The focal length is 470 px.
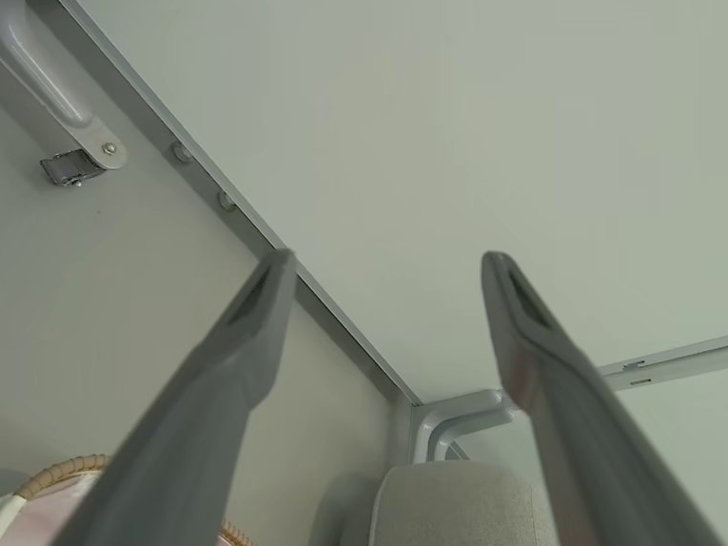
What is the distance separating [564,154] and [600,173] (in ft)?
0.173

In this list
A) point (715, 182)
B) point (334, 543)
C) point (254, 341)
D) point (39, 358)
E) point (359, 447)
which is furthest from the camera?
point (359, 447)

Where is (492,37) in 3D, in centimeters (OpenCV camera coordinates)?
(13.9, -25.4, 47.6)

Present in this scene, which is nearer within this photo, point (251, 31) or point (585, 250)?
point (251, 31)

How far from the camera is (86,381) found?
49.5 centimetres

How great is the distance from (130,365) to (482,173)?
48.6 cm

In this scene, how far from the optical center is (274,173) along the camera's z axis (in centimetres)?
63.9

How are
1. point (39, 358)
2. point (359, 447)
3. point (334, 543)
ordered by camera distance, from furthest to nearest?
1. point (359, 447)
2. point (334, 543)
3. point (39, 358)

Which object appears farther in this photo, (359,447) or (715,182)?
(359,447)

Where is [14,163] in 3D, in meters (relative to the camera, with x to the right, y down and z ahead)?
(-0.379, -0.119, 0.493)

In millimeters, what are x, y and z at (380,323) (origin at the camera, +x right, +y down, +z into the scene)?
(30, 88, 813)

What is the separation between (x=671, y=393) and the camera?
0.814 m

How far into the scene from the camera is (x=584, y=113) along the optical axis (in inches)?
20.23

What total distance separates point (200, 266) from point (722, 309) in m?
0.774

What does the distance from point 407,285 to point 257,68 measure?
388 mm

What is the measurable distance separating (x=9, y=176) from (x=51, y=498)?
13.45 inches

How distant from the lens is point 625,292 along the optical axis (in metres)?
0.682

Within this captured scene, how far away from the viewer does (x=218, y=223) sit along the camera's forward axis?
2.405 ft

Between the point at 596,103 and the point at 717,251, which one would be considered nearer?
the point at 596,103

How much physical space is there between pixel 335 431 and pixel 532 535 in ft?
1.176

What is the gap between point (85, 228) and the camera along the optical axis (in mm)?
543

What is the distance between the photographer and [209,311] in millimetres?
660

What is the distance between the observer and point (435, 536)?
58.6cm
